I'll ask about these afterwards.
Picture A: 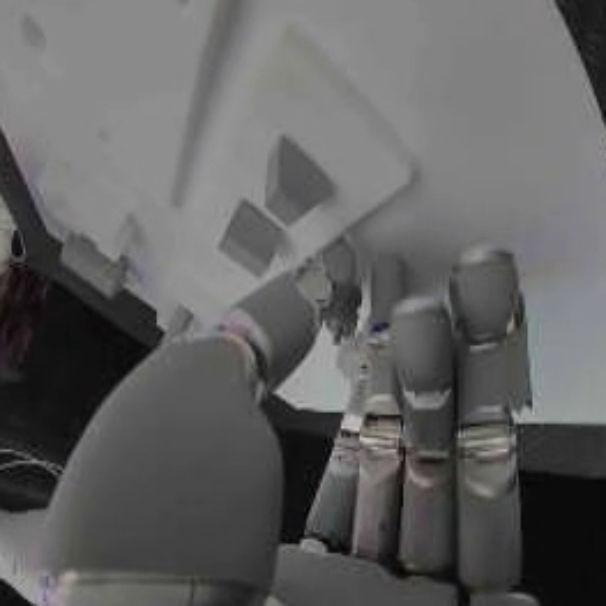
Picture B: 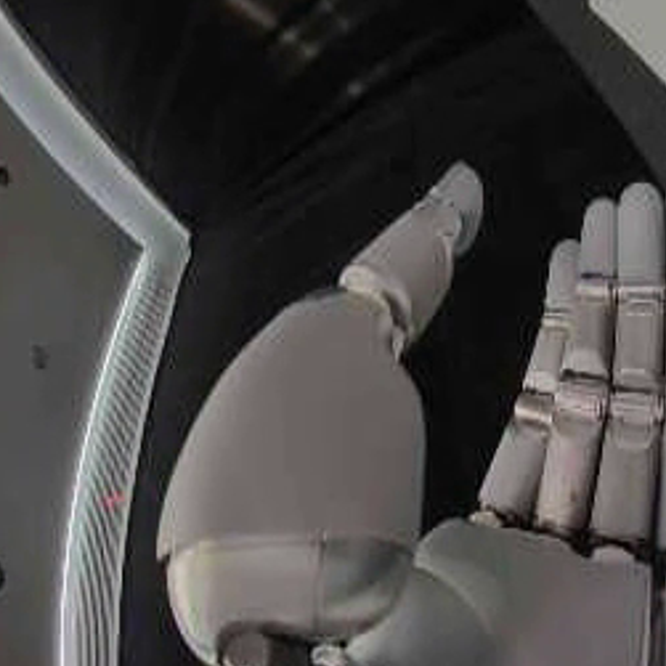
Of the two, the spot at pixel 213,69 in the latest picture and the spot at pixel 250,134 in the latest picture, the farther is the spot at pixel 250,134 in the latest picture.
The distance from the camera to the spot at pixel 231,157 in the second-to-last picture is 10.9 cm.
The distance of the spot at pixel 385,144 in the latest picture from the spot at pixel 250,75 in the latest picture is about 58.6 cm.
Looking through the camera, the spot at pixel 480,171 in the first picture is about 8.1 cm away.
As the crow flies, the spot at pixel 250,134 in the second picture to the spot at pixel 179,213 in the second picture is 59.9 cm.
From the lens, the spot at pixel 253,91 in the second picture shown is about 131.7 cm away.
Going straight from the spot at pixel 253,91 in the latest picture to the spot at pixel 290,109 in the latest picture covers 16.0 cm.
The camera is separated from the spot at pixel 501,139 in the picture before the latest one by 7.1 cm.
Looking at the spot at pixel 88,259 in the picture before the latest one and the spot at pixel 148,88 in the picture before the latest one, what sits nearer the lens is the spot at pixel 148,88 in the picture before the latest one.
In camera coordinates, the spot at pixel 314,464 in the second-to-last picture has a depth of 102.1 cm.
